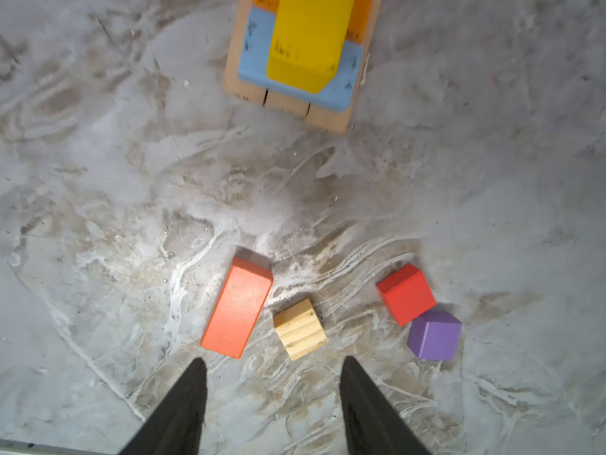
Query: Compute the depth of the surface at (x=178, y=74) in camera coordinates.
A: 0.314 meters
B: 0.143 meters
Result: B
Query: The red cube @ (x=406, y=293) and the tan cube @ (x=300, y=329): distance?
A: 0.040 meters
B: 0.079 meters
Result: B
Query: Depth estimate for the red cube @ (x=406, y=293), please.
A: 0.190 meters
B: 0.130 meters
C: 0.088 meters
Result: A
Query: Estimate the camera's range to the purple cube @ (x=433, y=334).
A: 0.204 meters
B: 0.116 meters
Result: A
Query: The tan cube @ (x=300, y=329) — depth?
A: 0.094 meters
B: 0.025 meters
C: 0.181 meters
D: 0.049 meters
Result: C
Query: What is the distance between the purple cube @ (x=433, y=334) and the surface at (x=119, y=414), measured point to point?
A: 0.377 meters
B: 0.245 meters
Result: B
